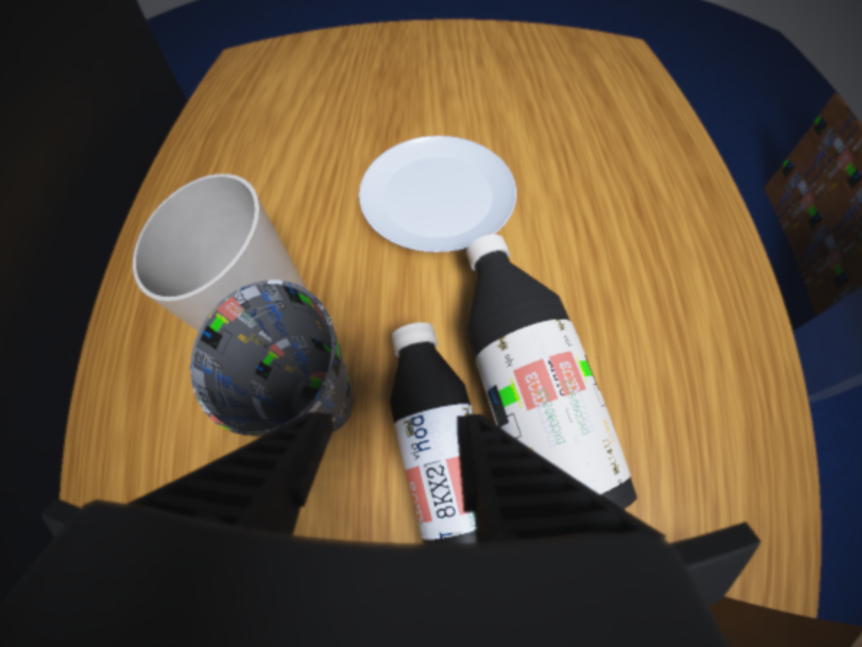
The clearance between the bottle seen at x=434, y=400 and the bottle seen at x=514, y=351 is 1 centimetre.
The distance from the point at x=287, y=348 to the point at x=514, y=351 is 15 centimetres.
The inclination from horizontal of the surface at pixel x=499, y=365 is 50 degrees.
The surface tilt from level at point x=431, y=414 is 2 degrees.
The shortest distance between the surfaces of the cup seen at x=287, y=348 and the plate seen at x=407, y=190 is 11 centimetres.
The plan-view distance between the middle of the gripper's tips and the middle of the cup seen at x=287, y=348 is 9 centimetres.
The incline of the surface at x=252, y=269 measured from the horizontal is 89 degrees.
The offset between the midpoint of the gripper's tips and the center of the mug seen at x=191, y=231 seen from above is 19 centimetres.
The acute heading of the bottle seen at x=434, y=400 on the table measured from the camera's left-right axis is 76 degrees.
